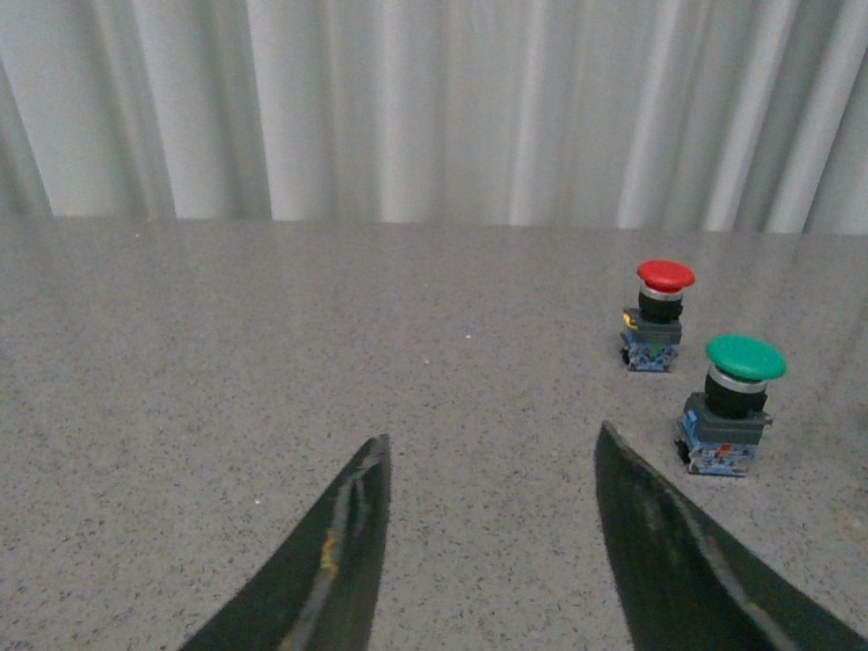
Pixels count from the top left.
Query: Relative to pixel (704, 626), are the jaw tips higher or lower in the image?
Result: Higher.
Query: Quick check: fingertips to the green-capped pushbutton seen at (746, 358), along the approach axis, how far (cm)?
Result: 15.5cm.
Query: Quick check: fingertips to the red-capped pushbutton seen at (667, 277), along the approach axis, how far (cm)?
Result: 25.6cm.
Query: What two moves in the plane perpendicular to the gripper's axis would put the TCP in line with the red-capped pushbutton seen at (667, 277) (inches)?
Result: 5.9in to the right; 3.1in down.
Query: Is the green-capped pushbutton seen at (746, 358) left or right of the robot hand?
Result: Right.
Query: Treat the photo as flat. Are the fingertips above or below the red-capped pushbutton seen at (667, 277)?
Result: Below.
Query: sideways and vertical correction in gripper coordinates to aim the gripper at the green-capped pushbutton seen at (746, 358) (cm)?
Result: 15.2cm to the right; 8.0cm down.
